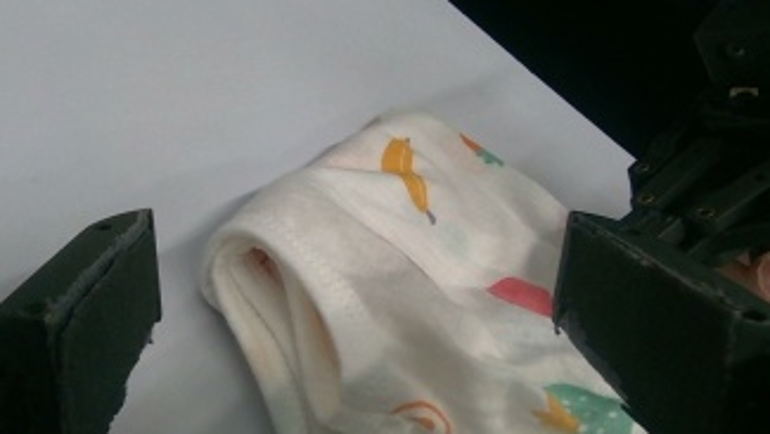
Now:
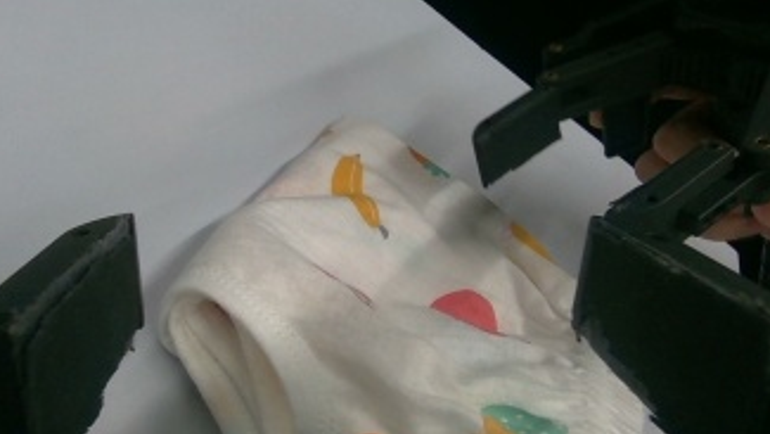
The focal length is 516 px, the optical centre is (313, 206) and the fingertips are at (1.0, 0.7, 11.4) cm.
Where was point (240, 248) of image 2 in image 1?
[292, 201]
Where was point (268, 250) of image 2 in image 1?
[321, 206]
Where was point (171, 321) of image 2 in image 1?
[215, 268]
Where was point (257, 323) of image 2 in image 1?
[307, 270]
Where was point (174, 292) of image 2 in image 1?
[221, 234]
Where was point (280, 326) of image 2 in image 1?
[332, 277]
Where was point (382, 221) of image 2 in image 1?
[429, 206]
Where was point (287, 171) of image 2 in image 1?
[337, 149]
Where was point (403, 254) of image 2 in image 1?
[453, 238]
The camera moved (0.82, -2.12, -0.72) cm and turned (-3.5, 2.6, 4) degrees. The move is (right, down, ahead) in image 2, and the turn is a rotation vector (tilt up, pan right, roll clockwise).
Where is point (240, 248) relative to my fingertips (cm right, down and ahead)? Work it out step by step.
In image 1: (292, 201)
Lens distortion: small
Corrected for the turn = (292, 201) rotated by (3.5, -2.6, -4) degrees = (267, 172)
Disparity in y = 172 − 248 = -76 px
Pixels from centre = 172 − 206 = -34 px
Depth = (focal length × move down − pixels from centre × move ahead) ÷ disparity = (516 × (-2.12) − (-34) × (-0.72)) ÷ (-76) = (-1093.92 − 24.48) ÷ (-76) = -1118.4 ÷ (-76) = 14.7 cm
Right of the camera = (x − centre x) × depth ÷ focal length = (240 − 313) × 14.7 ÷ 516 = -2.1 cm
Down from the camera = (y − centre y) × depth ÷ focal length = (248 − 206) × 14.7 ÷ 516 = 1.2 cm
From the fingertips = (right, down, depth) − fingertips = (-2.1, 1.2, 14.7) − (1.0, 0.7, 11.4) = (-3.1, 0.5, 3.3) cm
Between the fingers? no
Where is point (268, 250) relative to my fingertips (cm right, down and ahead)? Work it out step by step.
In image 1: (321, 206)
Lens distortion: small
Corrected for the turn = (321, 206) rotated by (3.5, -2.6, -4) degrees = (296, 175)
Disparity in y = 175 − 250 = -75 px
Pixels from centre = 175 − 206 = -31 px
Depth = (focal length × move down − pixels from centre × move ahead) ÷ disparity = (516 × (-2.12) − (-31) × (-0.72)) ÷ (-75) = (-1093.92 − 22.32) ÷ (-75) = -1116.24 ÷ (-75) = 14.9 cm
Right of the camera = (x − centre x) × depth ÷ focal length = (268 − 313) × 14.9 ÷ 516 = -1.3 cm
Down from the camera = (y − centre y) × depth ÷ focal length = (250 − 206) × 14.9 ÷ 516 = 1.3 cm
From the fingertips = (right, down, depth) − fingertips = (-1.3, 1.3, 14.9) − (1.0, 0.7, 11.4) = (-2.3, 0.6, 3.5) cm
Between the fingers? no
